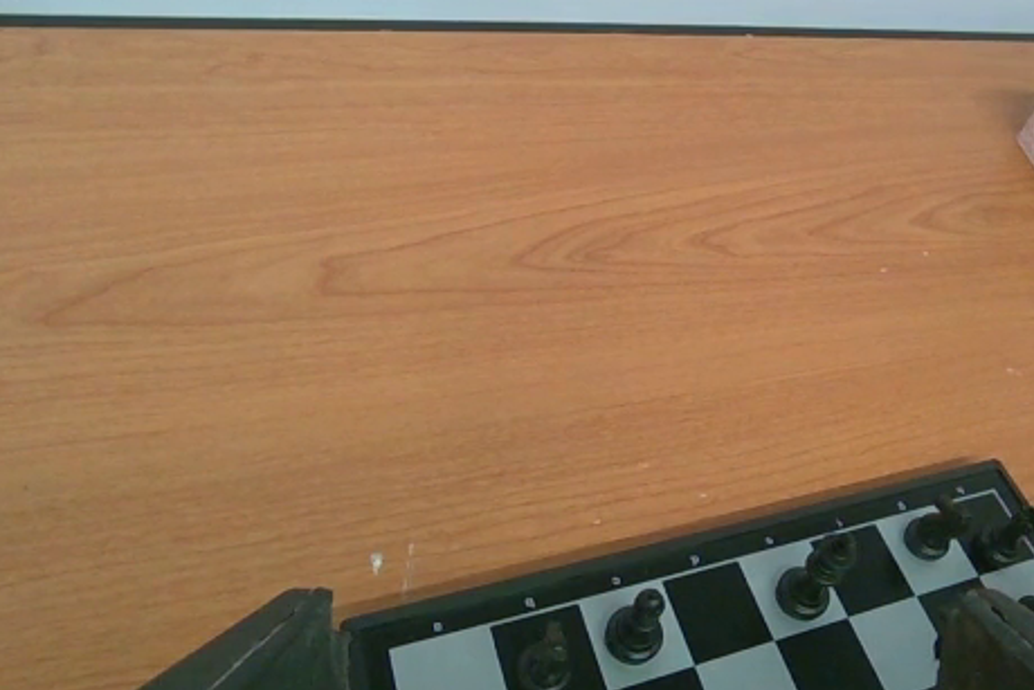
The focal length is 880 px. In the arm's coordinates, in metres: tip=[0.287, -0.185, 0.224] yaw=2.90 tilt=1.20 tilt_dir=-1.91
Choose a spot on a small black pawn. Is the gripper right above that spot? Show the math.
Small black pawn: pixel (805, 585)
Going straight down, the gripper lands: below the image
Error right in the image ≈ 0.104 m
Error up in the image ≈ 0.111 m
Image right, in the arm's axes = (cos(yaw), sin(yaw)) = (cos(2.90), sin(2.90)) = (-0.971, 0.239)
Image up, in the arm's axes = (-sin(yaw), cos(yaw)) = (-0.239, -0.971)
Move = error right × image right + error up × image up = 0.104 × (-0.971, 0.239) + 0.111 × (-0.239, -0.971) = (-0.128, -0.083) m
New position = tip + move = (0.287, -0.185) + (-0.128, -0.083) = (0.159, -0.268) m
Length of the move = √((-0.128)² + (-0.083)²) = 0.153 m
Lined up (within 0.02 m)? 0.153 ≥ 0.02, so no
